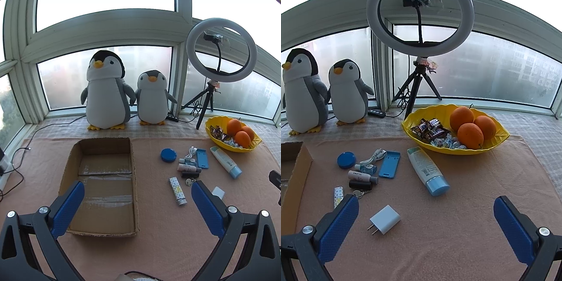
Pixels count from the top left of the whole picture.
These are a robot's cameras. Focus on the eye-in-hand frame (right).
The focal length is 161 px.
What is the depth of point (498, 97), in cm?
63.6
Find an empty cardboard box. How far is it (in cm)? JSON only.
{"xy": [303, 177], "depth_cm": 30.3}
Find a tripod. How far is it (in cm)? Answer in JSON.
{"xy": [419, 14], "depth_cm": 29.3}
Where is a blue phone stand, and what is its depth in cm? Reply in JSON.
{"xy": [389, 164], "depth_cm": 37.7}
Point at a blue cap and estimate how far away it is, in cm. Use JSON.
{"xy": [437, 186], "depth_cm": 31.1}
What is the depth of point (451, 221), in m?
0.285
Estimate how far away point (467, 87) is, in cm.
59.6
